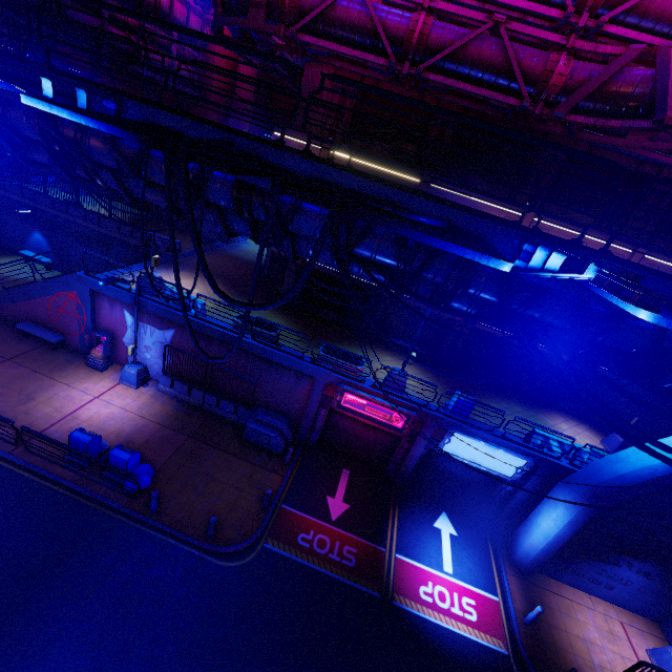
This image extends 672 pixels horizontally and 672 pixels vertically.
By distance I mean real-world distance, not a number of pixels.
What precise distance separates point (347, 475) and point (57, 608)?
11.1 m

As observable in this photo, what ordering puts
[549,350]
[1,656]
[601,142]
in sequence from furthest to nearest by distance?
[601,142]
[1,656]
[549,350]

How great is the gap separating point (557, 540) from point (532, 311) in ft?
39.1

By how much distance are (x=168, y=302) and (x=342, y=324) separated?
979cm

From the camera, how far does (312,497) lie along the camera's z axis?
15.0m

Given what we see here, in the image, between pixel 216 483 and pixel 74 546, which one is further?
pixel 216 483

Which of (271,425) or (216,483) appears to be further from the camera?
(271,425)

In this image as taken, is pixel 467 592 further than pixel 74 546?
Yes

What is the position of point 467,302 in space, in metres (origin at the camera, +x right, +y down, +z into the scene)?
(3.20, -0.80, 8.16)

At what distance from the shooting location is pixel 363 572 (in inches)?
506

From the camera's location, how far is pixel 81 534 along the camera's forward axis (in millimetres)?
11250

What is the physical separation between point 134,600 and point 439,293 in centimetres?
1266

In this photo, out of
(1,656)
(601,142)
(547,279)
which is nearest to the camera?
(547,279)

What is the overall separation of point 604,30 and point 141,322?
2175 centimetres

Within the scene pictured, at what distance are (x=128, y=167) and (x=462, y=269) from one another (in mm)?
7423

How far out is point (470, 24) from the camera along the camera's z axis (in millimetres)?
13484

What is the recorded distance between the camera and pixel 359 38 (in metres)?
12.7

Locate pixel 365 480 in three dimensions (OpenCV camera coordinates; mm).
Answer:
(1489, 7184, 16719)

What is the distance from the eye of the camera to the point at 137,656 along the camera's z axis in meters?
9.19

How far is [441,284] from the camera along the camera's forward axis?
727 centimetres

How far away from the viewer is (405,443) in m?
16.1

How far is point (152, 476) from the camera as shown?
1334 centimetres

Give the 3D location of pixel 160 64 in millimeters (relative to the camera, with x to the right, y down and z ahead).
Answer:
(-10600, -16358, 20250)
